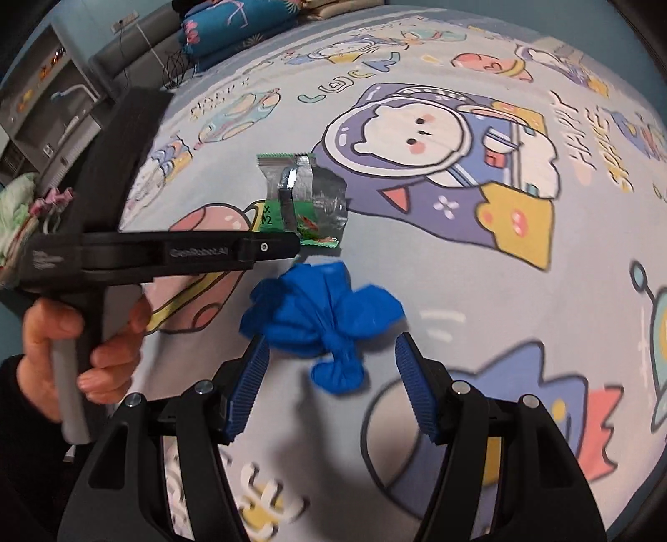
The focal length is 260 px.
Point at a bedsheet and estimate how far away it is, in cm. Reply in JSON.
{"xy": [458, 292], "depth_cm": 15.3}
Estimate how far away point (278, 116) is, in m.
0.32
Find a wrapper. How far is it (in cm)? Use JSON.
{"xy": [304, 195], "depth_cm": 16.9}
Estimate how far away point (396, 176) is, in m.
0.21
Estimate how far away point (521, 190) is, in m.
0.17
